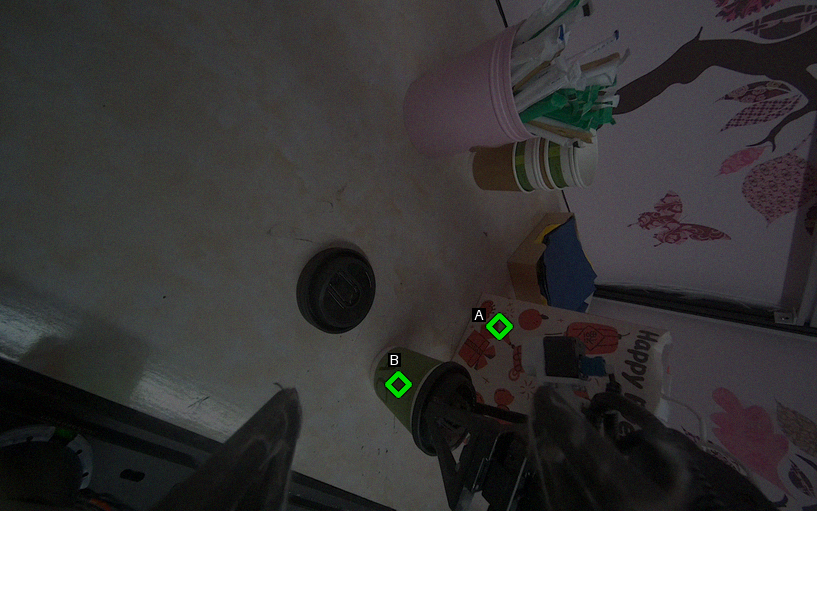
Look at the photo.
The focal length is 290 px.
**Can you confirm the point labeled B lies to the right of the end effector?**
No

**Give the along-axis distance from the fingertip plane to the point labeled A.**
Still 11.1 in.

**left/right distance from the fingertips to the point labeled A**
Best guess: 5.5 in right.

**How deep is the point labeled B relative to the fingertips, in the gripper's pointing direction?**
The point labeled B: 6.2 in.

